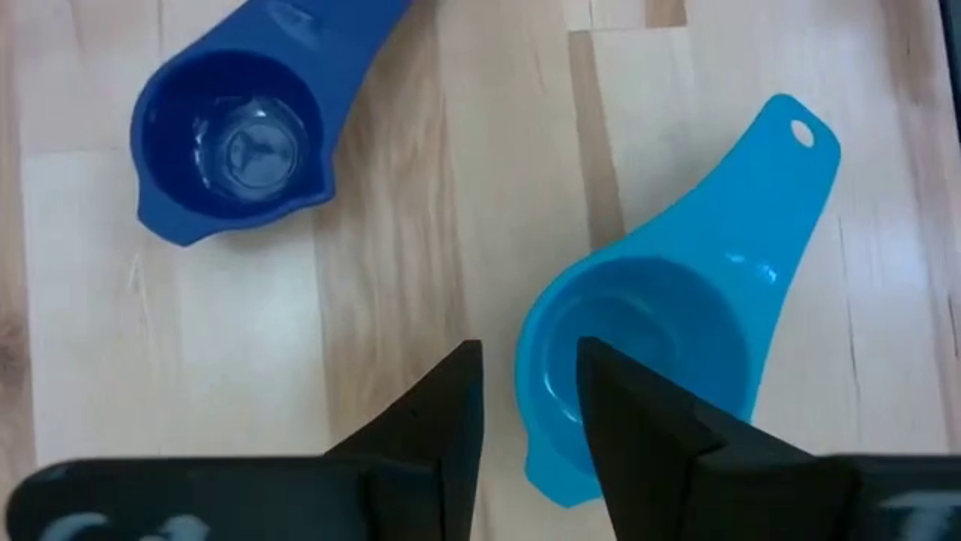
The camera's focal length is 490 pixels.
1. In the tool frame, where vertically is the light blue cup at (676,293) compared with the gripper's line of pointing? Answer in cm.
0.3 cm up
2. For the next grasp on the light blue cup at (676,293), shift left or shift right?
right
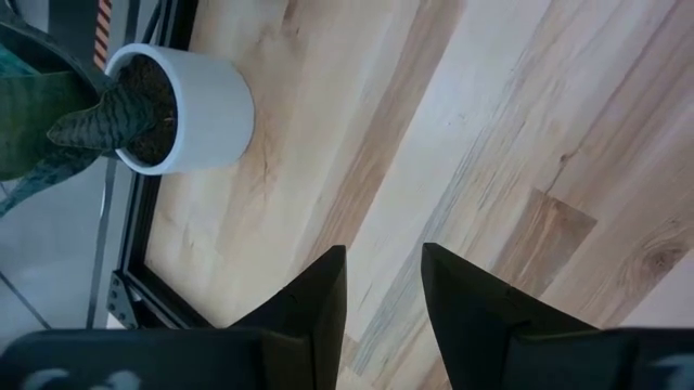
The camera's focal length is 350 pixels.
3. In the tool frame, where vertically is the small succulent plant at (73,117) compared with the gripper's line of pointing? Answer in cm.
3.3 cm up
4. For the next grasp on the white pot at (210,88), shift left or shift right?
left
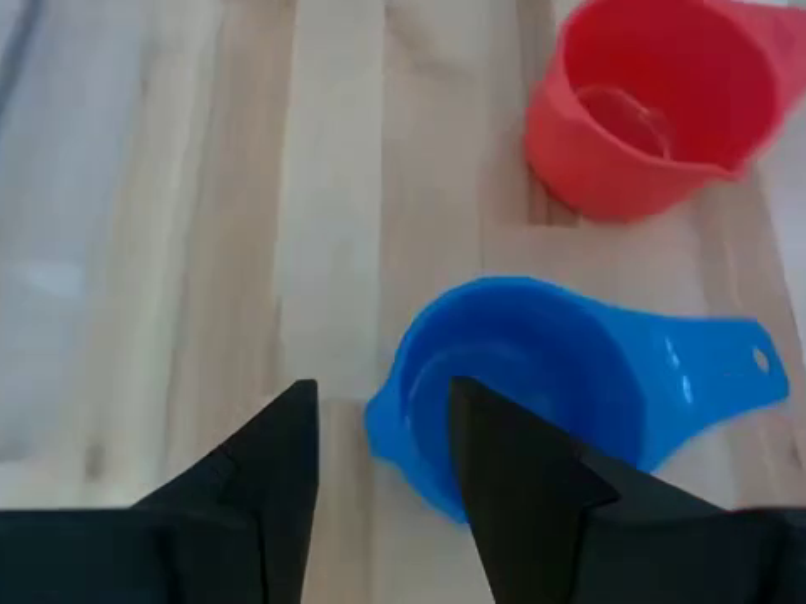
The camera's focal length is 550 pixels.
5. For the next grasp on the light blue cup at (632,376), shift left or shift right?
right
